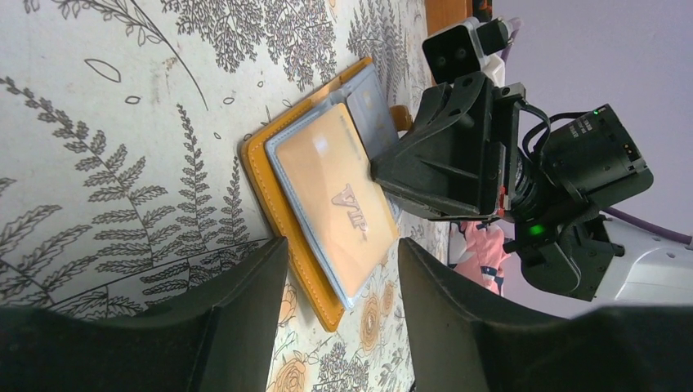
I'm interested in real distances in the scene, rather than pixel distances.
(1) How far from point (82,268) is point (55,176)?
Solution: 0.022 meters.
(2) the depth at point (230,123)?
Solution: 0.128 meters.
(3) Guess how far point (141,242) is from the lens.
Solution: 0.097 meters.
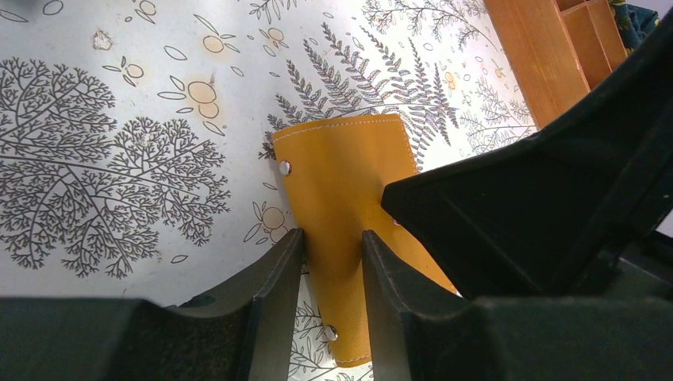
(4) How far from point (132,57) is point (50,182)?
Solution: 0.053 meters.
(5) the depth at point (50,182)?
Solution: 0.106 meters.
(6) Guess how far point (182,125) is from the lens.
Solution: 0.133 meters.
